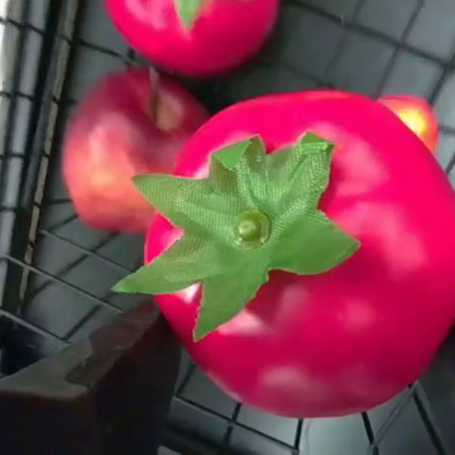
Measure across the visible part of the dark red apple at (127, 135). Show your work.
Physical size ≈ 7.1 cm
Edge pixels: (82, 220), (159, 76)
Size in the image = sqrt((159 - 82)^2 + (220 - 76)^2) = 163 px
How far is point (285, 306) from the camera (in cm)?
6.9
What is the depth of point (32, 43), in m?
0.204
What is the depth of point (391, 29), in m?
0.191
